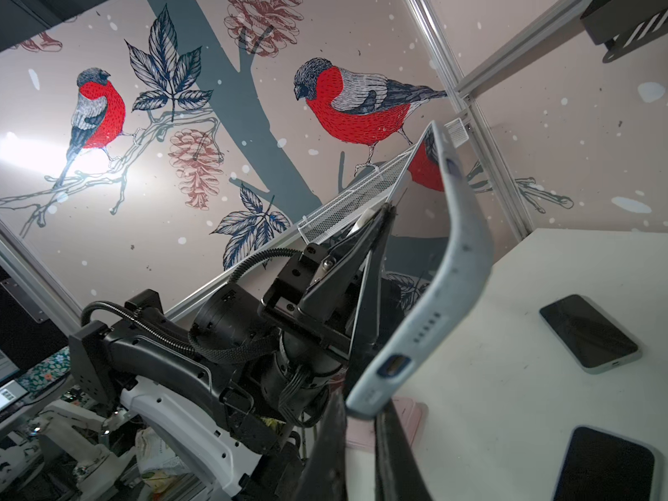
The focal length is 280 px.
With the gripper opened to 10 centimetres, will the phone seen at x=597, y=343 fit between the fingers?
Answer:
yes
